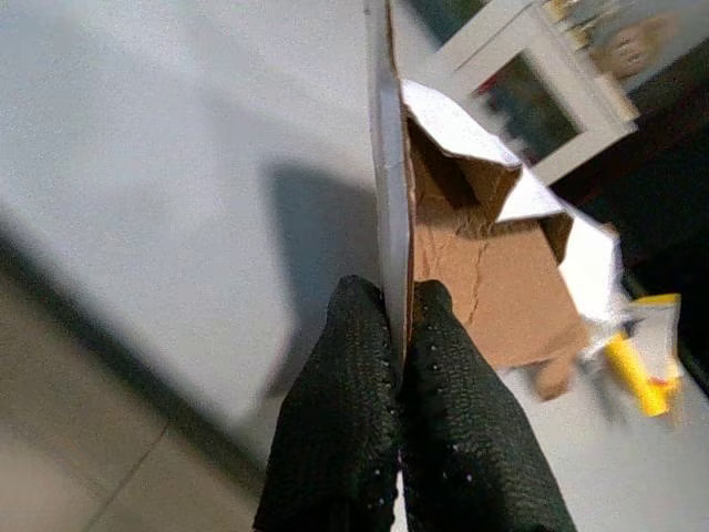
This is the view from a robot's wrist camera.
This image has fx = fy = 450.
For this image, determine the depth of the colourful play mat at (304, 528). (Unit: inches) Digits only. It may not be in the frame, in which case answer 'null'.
null
